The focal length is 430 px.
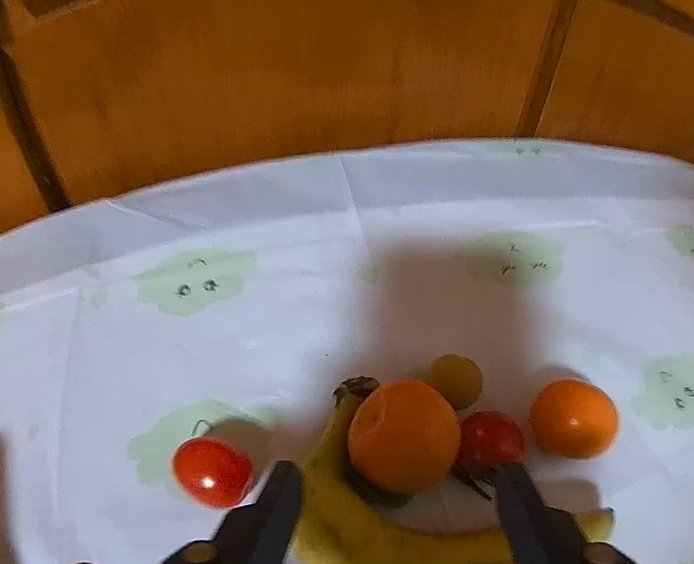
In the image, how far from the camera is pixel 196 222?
248 millimetres

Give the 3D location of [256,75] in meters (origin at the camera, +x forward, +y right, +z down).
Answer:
(0.258, -0.063, -0.140)

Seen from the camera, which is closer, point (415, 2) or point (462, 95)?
point (415, 2)

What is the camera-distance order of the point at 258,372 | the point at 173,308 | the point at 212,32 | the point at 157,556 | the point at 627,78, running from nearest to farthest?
the point at 157,556 → the point at 258,372 → the point at 173,308 → the point at 212,32 → the point at 627,78

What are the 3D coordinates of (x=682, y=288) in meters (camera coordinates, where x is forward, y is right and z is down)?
(0.227, 0.229, -0.006)

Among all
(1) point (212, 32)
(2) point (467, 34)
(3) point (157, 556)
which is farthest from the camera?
(2) point (467, 34)

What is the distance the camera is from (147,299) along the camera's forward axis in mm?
210

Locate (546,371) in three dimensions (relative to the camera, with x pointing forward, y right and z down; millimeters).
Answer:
(184, 95, 41)

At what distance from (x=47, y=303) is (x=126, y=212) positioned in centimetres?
8.0

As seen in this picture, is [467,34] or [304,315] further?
[467,34]

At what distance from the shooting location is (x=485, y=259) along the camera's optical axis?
23.2cm

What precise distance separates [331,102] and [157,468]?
0.25m

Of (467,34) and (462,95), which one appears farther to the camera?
(462,95)

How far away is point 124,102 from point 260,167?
4.35 inches

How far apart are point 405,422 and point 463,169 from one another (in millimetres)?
210

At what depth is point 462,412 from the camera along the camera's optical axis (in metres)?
0.17

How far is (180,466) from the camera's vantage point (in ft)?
0.45

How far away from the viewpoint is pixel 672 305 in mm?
216

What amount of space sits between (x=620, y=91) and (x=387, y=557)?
40.2 cm

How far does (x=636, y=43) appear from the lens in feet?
0.86

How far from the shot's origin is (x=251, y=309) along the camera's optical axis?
20.6cm

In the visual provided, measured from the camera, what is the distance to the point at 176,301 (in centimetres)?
20.9

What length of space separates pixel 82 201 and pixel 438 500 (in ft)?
1.05
